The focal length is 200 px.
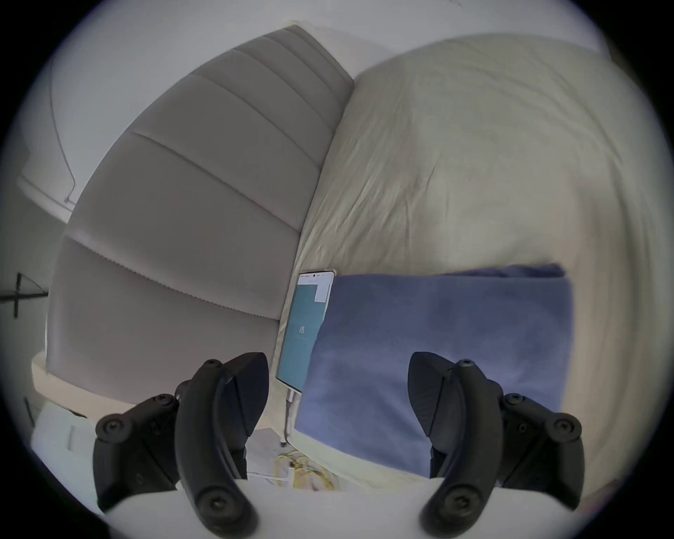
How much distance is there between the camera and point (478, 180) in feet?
0.592

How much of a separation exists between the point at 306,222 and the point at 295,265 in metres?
0.084

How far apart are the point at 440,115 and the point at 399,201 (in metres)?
0.196

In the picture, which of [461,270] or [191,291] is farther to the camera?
[191,291]

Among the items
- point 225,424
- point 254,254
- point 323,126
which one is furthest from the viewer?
point 323,126

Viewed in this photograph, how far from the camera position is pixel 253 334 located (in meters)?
0.269

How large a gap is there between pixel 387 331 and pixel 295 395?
161mm

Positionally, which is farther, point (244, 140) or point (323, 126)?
point (323, 126)

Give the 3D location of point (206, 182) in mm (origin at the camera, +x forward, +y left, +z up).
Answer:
(216, 176, 119)

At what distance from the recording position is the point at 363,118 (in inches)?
14.90

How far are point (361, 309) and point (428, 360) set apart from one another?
0.116m

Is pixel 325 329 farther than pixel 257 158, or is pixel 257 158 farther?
pixel 257 158

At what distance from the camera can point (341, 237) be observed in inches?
11.22

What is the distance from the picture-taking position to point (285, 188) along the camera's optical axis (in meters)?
0.326

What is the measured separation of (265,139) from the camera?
0.288m

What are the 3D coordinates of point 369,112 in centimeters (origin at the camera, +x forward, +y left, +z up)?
(37.3, -7.5, 37.3)

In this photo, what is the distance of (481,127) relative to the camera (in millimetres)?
188

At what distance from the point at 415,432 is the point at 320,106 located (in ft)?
2.101

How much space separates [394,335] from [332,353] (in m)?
0.066

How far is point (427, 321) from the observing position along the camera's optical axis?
16.0 centimetres

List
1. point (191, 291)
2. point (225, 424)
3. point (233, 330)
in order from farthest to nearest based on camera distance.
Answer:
1. point (233, 330)
2. point (191, 291)
3. point (225, 424)

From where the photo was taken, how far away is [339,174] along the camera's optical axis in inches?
13.54

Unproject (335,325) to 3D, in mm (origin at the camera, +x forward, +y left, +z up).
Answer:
(214, 2, -61)
